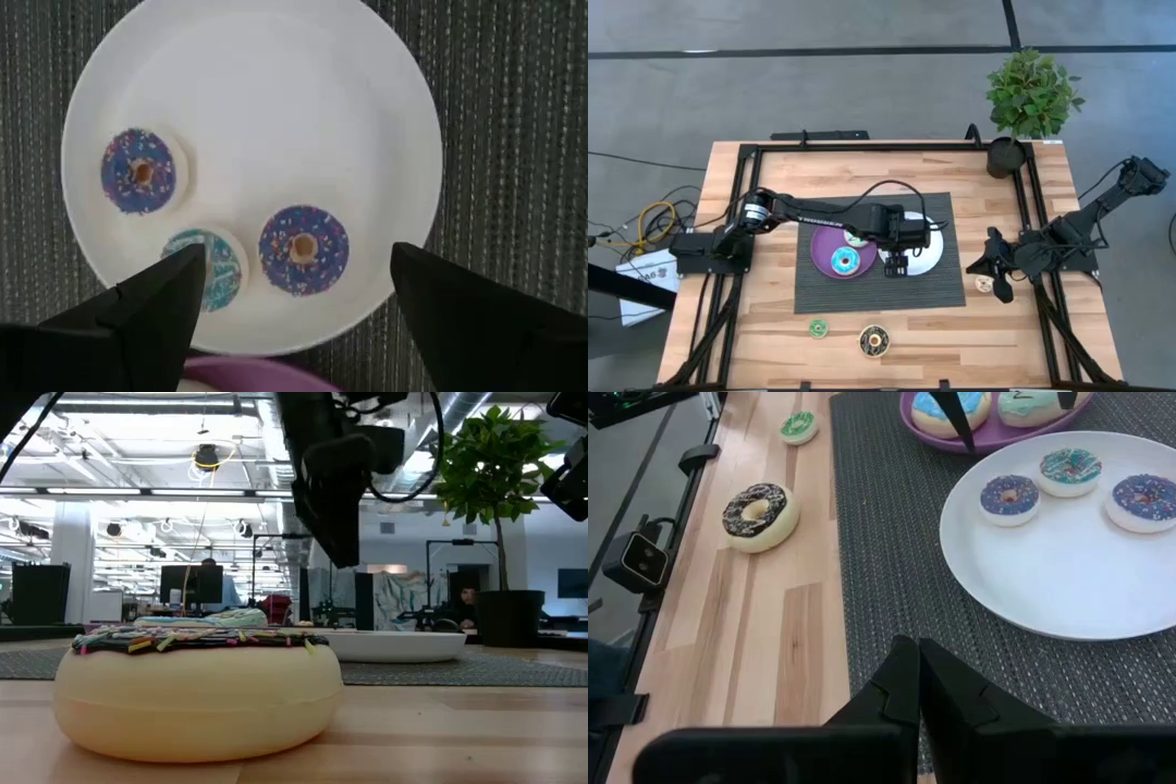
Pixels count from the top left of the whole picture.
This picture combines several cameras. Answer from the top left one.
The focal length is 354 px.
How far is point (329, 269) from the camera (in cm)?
17.8
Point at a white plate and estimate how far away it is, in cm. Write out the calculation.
Pixel: (375, 142)
Endpoints: (61, 177), (441, 177)
Apparent size = 441 - 61 = 380 px
Actual size ≈ 19.6 cm
Distance from the camera = focal length × actual size / apparent size = 354 × 19.6 / 380 = 18.3 cm
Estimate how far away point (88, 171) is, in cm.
19.6
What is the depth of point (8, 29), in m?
0.216
